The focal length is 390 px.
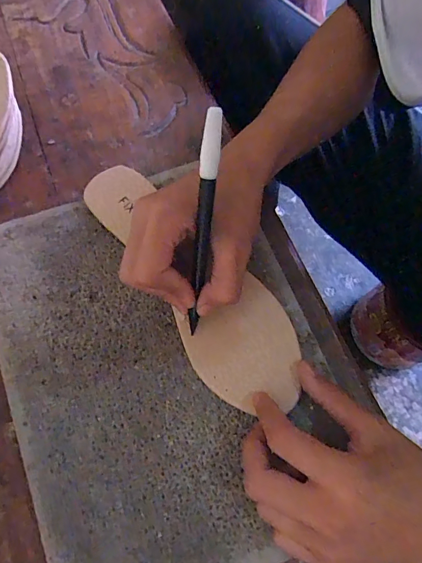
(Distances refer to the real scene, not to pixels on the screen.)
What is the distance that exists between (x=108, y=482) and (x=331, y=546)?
139mm

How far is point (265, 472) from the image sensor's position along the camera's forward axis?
0.230 metres

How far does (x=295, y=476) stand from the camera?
0.226 meters

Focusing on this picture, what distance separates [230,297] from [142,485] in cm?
13.4

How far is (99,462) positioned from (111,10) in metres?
0.451

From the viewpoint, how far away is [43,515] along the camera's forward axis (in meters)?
0.248

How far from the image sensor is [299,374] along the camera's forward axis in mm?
273

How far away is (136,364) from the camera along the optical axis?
0.284 meters

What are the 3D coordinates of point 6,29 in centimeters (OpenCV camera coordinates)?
(-21.8, -26.9, 42.2)

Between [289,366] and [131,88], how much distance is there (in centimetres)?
30.8

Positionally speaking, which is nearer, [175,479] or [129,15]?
[175,479]

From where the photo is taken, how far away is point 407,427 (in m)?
0.675

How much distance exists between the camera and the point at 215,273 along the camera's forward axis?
0.832 feet

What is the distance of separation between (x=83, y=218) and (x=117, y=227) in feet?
0.099

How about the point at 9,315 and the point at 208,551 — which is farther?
the point at 9,315

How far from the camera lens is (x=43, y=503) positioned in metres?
0.250

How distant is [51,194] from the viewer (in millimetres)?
354

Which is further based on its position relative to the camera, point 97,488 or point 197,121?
point 197,121

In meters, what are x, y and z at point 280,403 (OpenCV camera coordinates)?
(0.047, 0.083, 0.269)

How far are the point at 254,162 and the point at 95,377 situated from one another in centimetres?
19.0

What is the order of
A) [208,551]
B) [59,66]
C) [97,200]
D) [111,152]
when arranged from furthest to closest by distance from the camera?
[59,66] → [111,152] → [97,200] → [208,551]

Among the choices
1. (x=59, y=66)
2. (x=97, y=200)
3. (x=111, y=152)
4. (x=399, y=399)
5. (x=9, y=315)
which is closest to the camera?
(x=9, y=315)

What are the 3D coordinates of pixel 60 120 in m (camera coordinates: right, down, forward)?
(-0.146, -0.156, 0.382)
